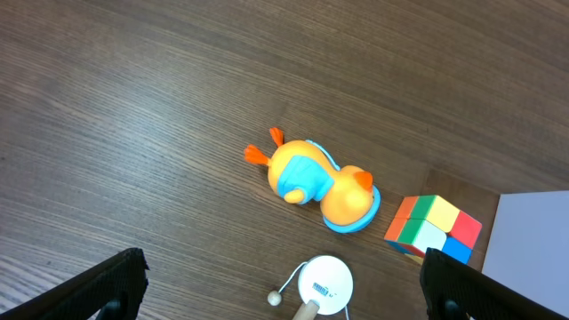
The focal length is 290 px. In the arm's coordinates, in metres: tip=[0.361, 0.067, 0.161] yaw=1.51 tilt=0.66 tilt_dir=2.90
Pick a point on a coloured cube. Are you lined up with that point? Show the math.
Coloured cube: at (465, 231)
Going straight down, the gripper lands at: (256, 233)
Offset right in the picture ≈ 0.172 m
Offset up in the picture ≈ 0.004 m
Picture right, in the arm's axes = (cos(yaw), sin(yaw)) = (cos(1.51), sin(1.51)) = (0.061, 0.998)
Picture up, in the arm's axes = (-sin(yaw), cos(yaw)) = (-0.998, 0.061)
Move = offset right × picture right + offset up × picture up = 0.172 × (0.061, 0.998) + 0.004 × (-0.998, 0.061) = (0.006, 0.172) m
New position = tip + move = (0.361, 0.067) + (0.006, 0.172) = (0.367, 0.239) m
Distance to move = √(0.006² + 0.172²) = 0.172 m
Lined up (within 0.02 m)? 0.172 ≥ 0.02, so no
